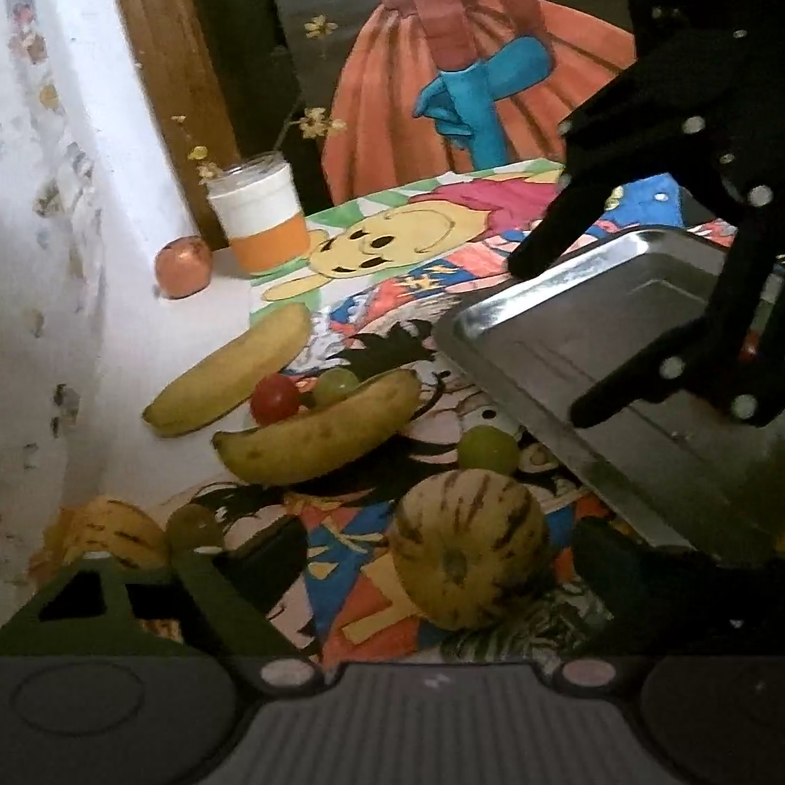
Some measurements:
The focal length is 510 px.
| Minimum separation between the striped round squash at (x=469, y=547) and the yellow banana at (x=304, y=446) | 7.4 centimetres |
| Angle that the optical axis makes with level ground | 36 deg |
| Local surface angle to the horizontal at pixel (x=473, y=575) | 48 deg |
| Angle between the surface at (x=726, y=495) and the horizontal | 1 deg |
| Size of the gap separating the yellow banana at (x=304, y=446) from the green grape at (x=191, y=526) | 2.5 centimetres |
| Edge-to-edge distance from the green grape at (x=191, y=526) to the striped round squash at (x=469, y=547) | 9.6 centimetres |
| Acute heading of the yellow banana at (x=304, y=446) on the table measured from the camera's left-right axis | 13 deg |
